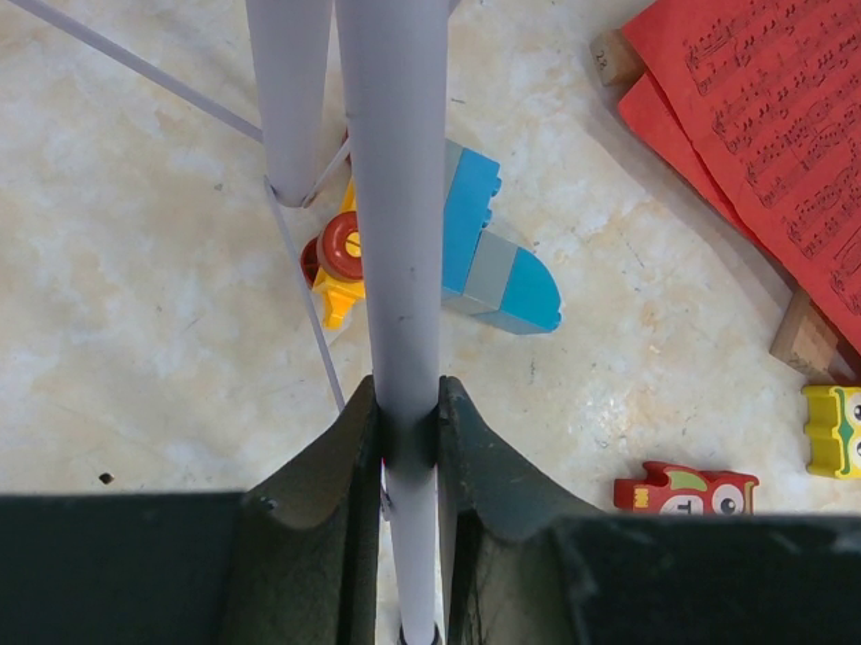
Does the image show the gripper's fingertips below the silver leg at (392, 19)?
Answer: yes
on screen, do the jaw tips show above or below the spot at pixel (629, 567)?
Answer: above
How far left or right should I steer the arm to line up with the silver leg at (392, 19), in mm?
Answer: 2 millimeters left
